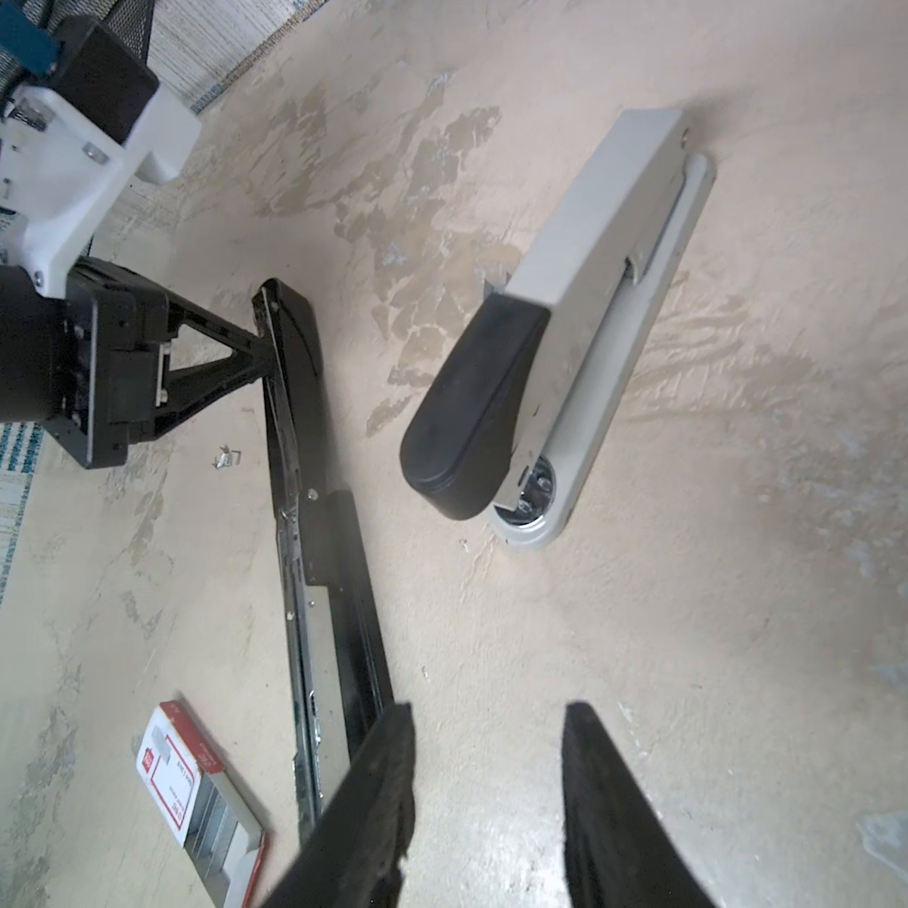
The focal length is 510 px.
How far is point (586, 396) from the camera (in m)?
0.194
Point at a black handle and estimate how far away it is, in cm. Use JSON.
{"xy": [475, 397], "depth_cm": 15.0}
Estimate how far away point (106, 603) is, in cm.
40.9
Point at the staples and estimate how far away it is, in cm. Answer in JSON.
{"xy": [222, 825], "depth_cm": 26.1}
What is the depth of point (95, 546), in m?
0.445
